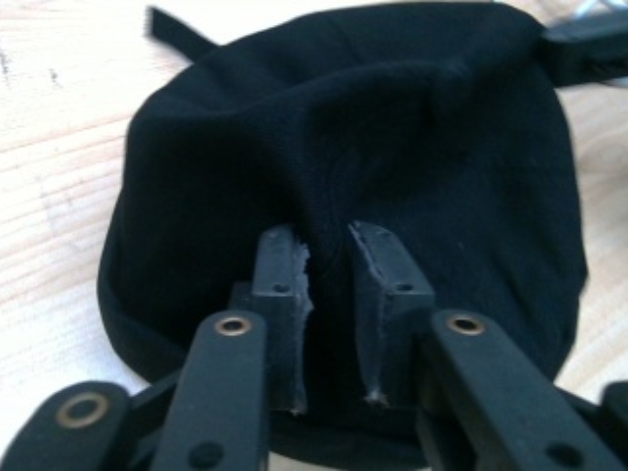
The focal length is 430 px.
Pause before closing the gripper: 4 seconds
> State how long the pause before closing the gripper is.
4 seconds
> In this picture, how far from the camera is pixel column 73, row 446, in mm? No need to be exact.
49
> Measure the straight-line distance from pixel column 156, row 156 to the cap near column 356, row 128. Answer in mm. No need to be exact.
53
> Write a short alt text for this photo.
Gripper over dark fabric item on pale wood
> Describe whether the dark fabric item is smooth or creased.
The fabric is creased, with soft folds across it.
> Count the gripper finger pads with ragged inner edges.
Two
